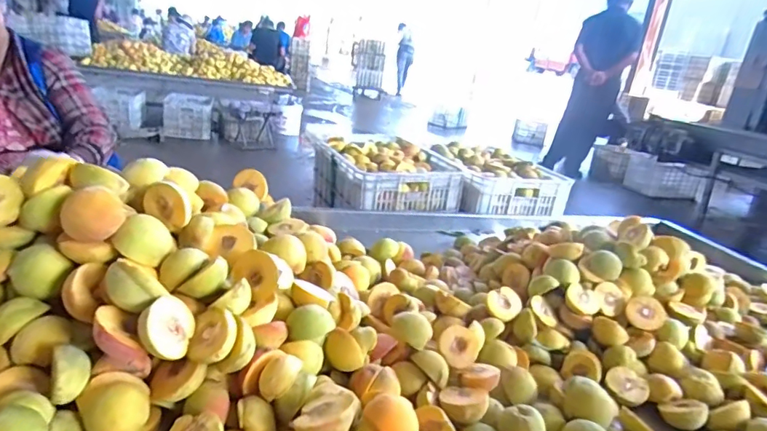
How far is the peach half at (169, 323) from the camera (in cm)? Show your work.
Endpoints: (166, 294), (166, 360)
Real span ~ 6.9 cm
Apparent span = 360 - 294 = 66 px
Focal length ~ 490 px
Depth = focal length * real span / apparent span = 490 * 6.9 / 66 = 51.2 cm
